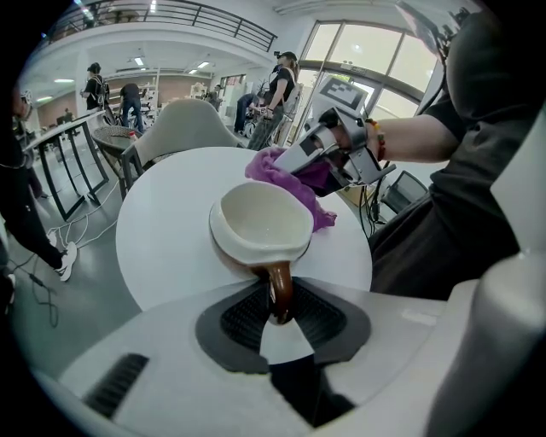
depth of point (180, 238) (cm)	13.7
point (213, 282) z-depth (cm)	12.6
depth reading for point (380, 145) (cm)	13.8
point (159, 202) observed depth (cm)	14.7
